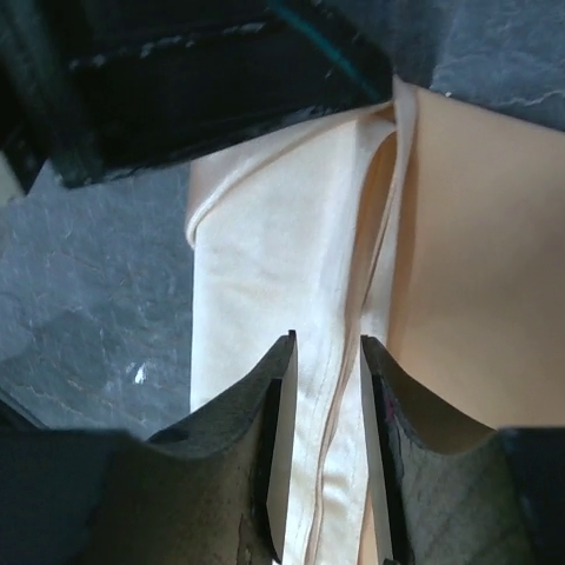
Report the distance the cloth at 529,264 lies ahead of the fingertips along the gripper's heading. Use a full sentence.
In the pointing direction, the distance still to close between the jaws and the cloth at 529,264 is 0.014 metres.
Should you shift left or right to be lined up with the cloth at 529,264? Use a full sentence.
Relative to the end effector, the cloth at 529,264 falls on the right.
